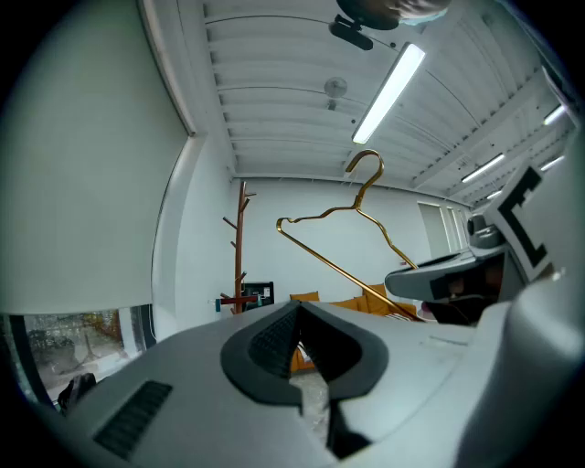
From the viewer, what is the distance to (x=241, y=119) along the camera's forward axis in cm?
139.0

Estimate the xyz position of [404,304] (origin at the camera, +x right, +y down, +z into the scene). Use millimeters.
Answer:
(1531, 993, 1502)

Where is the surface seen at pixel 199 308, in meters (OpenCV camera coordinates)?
(-0.898, 0.711, 1.068)

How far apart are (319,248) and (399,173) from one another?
2374mm

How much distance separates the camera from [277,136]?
5.602ft

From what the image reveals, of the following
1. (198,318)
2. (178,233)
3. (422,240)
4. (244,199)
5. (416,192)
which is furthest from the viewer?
(416,192)

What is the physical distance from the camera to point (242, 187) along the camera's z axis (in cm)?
80.2

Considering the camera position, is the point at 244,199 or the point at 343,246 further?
the point at 343,246

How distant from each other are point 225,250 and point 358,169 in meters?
2.724

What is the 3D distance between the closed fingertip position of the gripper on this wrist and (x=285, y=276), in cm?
188.9

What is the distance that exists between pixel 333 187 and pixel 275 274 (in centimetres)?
181.8

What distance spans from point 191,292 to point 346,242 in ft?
6.989

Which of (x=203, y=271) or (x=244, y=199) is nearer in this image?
(x=244, y=199)

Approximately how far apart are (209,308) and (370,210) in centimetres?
289.1

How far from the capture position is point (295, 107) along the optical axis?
4.253 ft

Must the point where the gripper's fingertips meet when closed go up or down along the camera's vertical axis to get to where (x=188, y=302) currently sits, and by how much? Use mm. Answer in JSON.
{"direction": "down", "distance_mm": 517}

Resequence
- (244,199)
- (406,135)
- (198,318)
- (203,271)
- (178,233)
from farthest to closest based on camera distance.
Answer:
(406,135)
(203,271)
(198,318)
(178,233)
(244,199)

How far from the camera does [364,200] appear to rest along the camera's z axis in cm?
243.8

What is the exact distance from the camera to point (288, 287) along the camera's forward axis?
1.867m

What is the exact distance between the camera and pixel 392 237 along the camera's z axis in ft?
7.522

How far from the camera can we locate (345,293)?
6.312ft

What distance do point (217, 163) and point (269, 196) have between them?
958mm

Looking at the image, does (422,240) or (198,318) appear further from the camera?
(422,240)

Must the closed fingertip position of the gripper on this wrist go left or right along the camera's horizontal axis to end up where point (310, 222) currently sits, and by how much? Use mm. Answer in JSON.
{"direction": "right", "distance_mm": 245}

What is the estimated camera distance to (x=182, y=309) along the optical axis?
817 mm

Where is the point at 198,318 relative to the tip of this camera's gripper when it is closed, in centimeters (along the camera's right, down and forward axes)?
(-89.7, 73.7, 90.6)

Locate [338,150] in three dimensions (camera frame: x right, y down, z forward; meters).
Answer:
(0.704, -1.334, 1.961)
